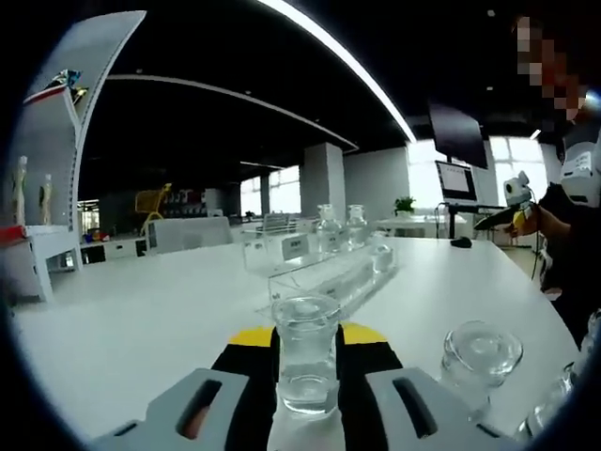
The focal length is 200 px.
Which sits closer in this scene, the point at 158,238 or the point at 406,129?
the point at 158,238

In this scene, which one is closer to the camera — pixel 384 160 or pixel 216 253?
pixel 216 253

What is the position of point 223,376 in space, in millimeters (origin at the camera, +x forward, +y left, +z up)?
(51, 29, -52)

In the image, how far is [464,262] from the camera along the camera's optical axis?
16.31 inches

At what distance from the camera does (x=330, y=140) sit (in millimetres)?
4583

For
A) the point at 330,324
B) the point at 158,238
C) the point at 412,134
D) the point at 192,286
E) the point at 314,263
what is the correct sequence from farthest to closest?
the point at 412,134, the point at 158,238, the point at 192,286, the point at 314,263, the point at 330,324

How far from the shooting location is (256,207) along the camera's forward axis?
577.6 centimetres

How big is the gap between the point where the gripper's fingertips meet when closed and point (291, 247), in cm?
14.9

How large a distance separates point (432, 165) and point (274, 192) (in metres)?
4.535

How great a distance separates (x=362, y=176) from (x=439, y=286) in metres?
5.539

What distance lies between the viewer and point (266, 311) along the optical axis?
27.9 cm

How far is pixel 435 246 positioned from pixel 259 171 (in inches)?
227.10

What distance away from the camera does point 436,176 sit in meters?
4.031

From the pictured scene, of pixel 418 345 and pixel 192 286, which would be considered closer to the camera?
pixel 418 345

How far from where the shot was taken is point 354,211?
0.449 metres

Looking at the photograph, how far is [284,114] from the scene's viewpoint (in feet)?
10.148

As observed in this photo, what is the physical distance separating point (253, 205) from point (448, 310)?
5.882 m

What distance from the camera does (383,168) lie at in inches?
196.95

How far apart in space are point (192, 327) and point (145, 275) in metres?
0.361

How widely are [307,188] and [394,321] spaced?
4.803 m

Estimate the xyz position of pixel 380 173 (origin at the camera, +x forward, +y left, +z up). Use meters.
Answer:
(5.061, -2.029, 1.532)

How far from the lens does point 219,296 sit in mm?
330

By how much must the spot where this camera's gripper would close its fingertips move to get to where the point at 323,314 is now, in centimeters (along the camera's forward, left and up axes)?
(-2.7, -1.1, 0.6)

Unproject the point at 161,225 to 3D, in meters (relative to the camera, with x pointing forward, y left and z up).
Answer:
(0.784, 0.717, 0.015)

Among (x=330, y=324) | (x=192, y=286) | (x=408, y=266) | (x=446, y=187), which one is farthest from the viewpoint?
(x=446, y=187)

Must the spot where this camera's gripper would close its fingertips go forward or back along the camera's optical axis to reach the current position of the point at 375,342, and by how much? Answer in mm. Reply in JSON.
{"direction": "back", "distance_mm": 48}

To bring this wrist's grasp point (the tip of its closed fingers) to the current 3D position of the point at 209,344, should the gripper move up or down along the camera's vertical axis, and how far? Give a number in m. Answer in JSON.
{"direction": "down", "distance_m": 0.084}
